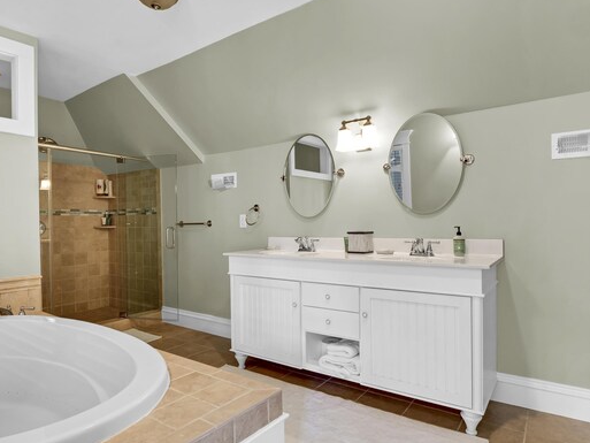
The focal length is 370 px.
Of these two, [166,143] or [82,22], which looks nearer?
[82,22]

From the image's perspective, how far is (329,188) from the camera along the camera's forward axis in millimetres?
2865

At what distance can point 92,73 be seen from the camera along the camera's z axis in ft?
10.5

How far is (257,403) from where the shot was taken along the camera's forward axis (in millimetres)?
1111

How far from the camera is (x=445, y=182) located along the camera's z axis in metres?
2.32

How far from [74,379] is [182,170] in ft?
8.61

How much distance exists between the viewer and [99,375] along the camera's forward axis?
5.09 feet

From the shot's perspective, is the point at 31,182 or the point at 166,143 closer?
the point at 31,182

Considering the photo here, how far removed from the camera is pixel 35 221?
260 centimetres

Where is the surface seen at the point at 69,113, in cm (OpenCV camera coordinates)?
(-242, -116, 406)

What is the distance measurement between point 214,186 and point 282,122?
104cm

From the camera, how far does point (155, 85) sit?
3.30m

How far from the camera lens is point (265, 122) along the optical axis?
3079 millimetres

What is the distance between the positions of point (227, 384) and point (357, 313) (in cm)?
109

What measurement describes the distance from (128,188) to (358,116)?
8.88 feet

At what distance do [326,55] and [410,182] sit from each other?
994mm

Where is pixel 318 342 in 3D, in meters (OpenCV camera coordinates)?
(0.15, 0.81, 2.43)

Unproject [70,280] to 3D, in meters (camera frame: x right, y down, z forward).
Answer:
(-2.45, 0.64, 4.07)

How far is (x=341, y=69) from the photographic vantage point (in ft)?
8.04

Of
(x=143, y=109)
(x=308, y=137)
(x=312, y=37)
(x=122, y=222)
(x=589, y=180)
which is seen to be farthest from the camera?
(x=122, y=222)

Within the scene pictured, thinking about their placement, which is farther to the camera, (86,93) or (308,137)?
(86,93)

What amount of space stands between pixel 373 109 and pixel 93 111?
288cm

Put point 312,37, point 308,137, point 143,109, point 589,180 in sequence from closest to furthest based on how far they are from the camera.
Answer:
point 589,180 < point 312,37 < point 308,137 < point 143,109
